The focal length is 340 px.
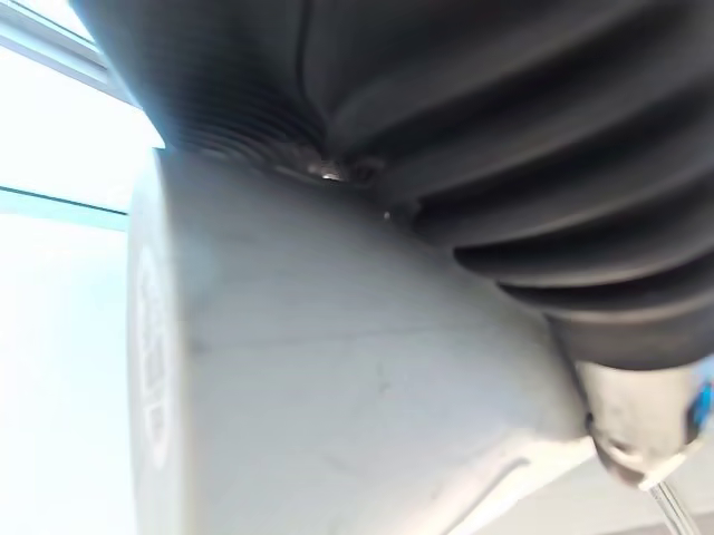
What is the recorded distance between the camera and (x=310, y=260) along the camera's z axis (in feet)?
0.211

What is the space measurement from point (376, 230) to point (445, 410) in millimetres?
41

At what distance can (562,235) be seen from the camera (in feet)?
0.202

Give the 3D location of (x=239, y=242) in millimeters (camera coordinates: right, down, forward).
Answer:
(-23, -6, 60)

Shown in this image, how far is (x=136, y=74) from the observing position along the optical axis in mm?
63

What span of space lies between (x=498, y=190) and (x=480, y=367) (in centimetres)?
4.1

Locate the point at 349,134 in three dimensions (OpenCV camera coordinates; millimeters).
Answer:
(-3, -26, 64)

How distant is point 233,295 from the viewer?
57 millimetres

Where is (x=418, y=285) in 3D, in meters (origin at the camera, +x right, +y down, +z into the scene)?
(0.011, 0.002, 0.073)

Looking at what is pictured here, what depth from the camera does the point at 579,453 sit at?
0.098m

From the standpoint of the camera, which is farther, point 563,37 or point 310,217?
point 310,217

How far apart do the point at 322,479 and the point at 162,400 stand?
0.031m

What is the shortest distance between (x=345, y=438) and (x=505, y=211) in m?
0.049

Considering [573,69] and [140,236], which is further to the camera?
[140,236]

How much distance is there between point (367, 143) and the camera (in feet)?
0.209

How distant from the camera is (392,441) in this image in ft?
0.211

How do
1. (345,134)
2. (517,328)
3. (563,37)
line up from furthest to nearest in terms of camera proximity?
(517,328)
(345,134)
(563,37)

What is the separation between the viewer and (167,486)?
0.183ft

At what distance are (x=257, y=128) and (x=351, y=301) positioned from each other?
0.128 ft

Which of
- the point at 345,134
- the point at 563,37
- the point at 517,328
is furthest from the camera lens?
the point at 517,328

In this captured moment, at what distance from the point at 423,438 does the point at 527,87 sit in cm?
6.3

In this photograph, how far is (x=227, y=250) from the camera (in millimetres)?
59

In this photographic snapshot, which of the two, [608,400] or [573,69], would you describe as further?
[608,400]
